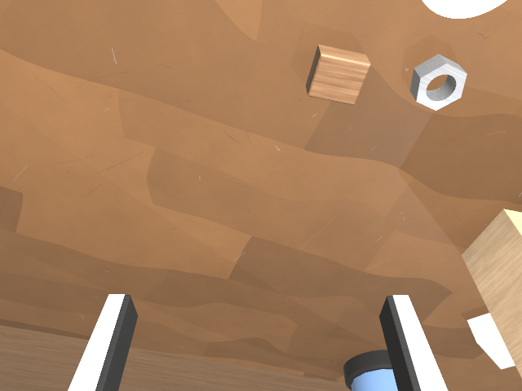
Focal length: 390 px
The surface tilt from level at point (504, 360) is 0°.
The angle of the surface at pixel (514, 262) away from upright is 0°.
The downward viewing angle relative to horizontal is 48°.
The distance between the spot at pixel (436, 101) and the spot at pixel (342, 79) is 60mm.
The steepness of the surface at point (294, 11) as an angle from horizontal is 0°.
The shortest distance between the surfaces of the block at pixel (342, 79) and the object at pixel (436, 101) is 31mm.
